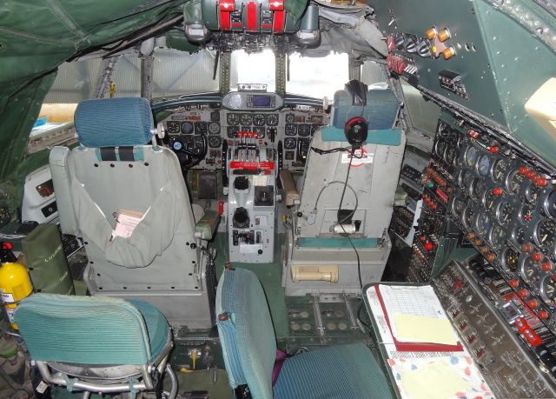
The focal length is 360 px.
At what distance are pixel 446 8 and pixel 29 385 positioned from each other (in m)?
3.34

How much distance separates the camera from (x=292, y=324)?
3.25 metres

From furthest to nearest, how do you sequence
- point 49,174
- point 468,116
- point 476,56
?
point 49,174
point 468,116
point 476,56

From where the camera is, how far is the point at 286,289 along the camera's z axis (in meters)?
3.56

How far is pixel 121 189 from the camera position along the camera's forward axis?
7.50 ft

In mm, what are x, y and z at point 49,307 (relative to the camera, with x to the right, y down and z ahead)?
(-922, 434, 1461)

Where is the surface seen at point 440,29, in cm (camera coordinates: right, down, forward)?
(80, -84, 180)

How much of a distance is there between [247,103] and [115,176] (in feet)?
10.1

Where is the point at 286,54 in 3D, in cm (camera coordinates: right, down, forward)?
(11, -201, 502)

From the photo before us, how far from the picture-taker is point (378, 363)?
6.93 feet

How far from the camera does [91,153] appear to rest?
2.16 m

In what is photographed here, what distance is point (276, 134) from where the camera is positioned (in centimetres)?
543

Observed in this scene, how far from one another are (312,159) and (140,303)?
162 centimetres

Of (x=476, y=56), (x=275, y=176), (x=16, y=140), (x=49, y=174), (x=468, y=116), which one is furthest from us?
(x=275, y=176)

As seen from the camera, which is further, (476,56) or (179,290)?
(179,290)

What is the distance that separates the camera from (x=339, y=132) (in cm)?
274

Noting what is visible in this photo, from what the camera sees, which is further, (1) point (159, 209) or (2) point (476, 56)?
(1) point (159, 209)

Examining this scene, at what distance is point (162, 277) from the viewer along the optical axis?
106 inches

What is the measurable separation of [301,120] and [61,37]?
146 inches

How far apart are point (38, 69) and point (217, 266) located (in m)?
2.59

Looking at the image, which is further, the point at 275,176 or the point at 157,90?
the point at 157,90

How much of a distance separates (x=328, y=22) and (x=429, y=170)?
1.80 meters

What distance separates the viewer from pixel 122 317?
148 centimetres
